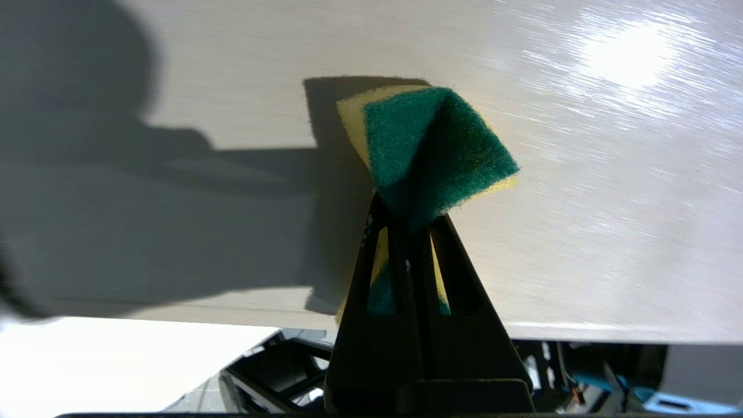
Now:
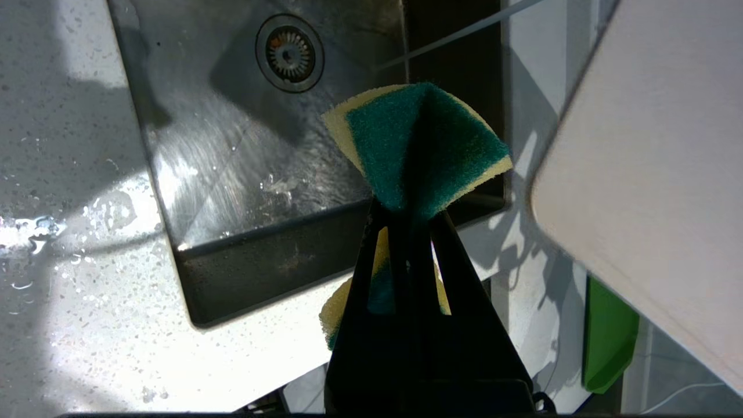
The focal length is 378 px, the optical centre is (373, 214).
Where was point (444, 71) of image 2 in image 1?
out of view
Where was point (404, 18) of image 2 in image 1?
out of view
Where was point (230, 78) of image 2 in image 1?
out of view
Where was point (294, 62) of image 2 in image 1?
out of view
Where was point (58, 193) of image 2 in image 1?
out of view
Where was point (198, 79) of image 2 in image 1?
out of view
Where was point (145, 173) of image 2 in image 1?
out of view
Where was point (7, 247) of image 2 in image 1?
out of view
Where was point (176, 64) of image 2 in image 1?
out of view
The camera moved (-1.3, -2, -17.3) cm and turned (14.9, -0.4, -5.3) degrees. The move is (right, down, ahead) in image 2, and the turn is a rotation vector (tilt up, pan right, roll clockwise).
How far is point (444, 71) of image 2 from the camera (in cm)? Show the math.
Same point in image 1: out of view, so can't triangulate
Depth by eye: about 65.8 cm
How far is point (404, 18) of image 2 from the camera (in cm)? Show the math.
Same point in image 1: out of view, so can't triangulate
Depth by eye: about 70.7 cm
